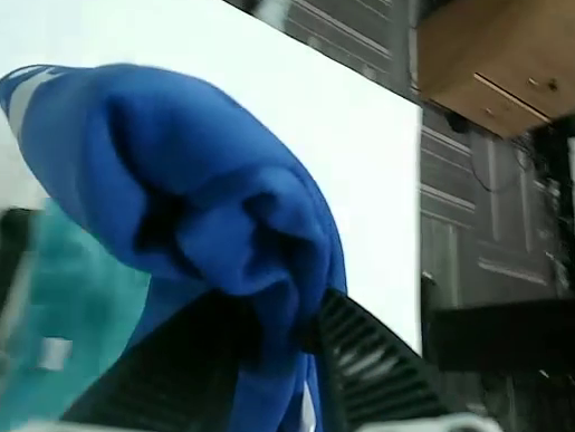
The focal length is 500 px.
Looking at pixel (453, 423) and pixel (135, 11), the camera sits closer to pixel (453, 423).
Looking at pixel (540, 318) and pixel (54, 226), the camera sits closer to pixel (54, 226).
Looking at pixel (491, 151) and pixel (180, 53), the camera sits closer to pixel (180, 53).
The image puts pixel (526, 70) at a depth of 156 cm.
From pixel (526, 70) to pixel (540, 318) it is 79 cm.
